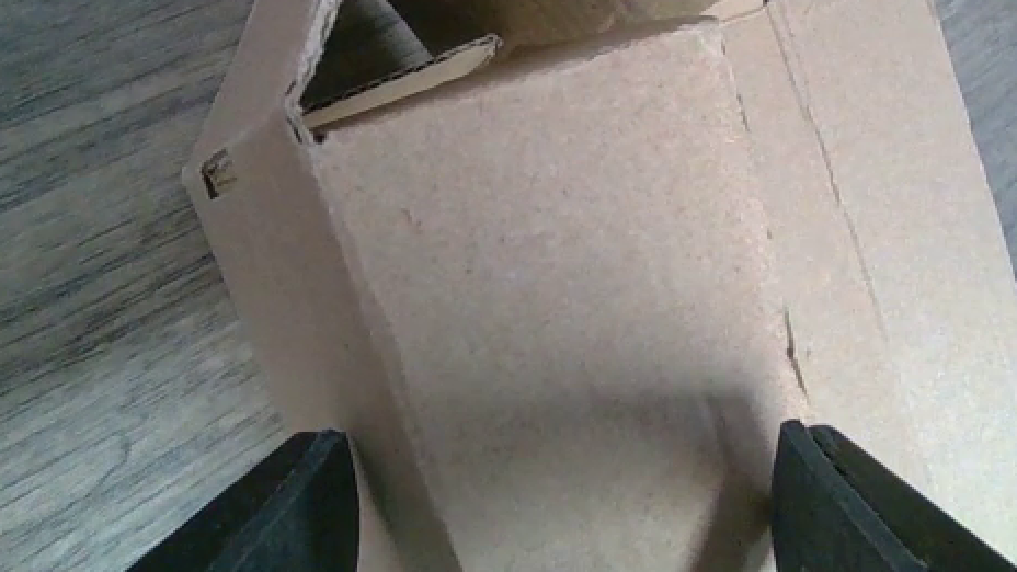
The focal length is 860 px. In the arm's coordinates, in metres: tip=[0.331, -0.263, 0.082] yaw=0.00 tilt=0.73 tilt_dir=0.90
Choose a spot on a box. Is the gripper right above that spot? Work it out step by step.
Box: at (649, 202)
Spot straight below the gripper: (564, 480)
Offset right in the image ≈ 0.002 m
Offset up in the image ≈ 0.030 m
Image right, in the arm's axes = (cos(yaw), sin(yaw)) = (cos(0.00), sin(0.00)) = (1.000, 0.000)
Image up, in the arm's axes = (-sin(yaw), cos(yaw)) = (0.000, 1.000)
Move = offset right × image right + offset up × image up = 0.002 × (1.000, 0.000) + 0.030 × (0.000, 1.000) = (0.002, 0.030) m
New position = tip + move = (0.331, -0.263) + (0.002, 0.030) = (0.333, -0.233) m
Distance to move = √(0.002² + 0.030²) = 0.030 m
Lined up (within 0.02 m)? 0.030 ≥ 0.02, so no
